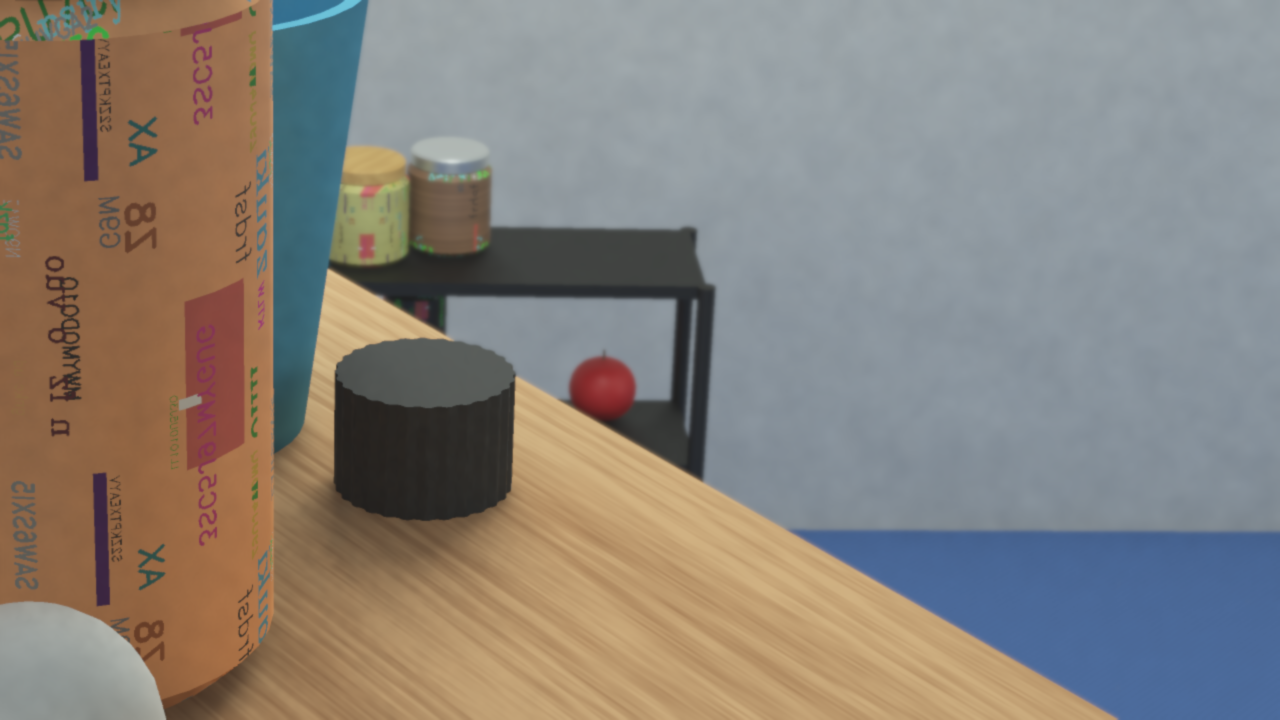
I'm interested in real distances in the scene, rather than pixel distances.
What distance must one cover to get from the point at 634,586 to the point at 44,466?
132mm

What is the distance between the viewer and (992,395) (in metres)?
3.75

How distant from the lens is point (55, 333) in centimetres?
44.0

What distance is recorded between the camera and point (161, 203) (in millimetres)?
439

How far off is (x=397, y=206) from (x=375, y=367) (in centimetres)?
199.8

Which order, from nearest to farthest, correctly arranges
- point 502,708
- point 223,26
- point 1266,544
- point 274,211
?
point 223,26
point 502,708
point 274,211
point 1266,544

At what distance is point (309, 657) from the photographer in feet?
1.65

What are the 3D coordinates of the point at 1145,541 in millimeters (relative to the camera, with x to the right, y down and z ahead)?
(704, 253, 3825)

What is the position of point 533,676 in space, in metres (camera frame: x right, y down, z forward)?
(-0.019, 0.058, 0.499)

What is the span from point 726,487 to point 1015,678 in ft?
10.71

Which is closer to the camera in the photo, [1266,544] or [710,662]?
[710,662]

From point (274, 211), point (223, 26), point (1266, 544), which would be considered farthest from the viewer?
point (1266, 544)

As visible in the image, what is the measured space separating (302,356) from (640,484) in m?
0.08

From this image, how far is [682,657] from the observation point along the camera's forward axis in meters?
0.51

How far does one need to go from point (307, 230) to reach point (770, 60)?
3009 millimetres

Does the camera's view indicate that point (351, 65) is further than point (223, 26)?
Yes

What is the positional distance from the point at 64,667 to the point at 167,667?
0.06m

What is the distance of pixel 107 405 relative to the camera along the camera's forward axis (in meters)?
0.45

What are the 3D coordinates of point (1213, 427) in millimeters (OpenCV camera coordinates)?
(794, 93, 3803)

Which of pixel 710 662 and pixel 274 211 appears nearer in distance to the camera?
pixel 710 662

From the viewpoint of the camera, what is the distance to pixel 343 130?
0.56 m

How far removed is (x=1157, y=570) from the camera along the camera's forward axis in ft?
12.28

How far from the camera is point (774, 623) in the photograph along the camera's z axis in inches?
20.57
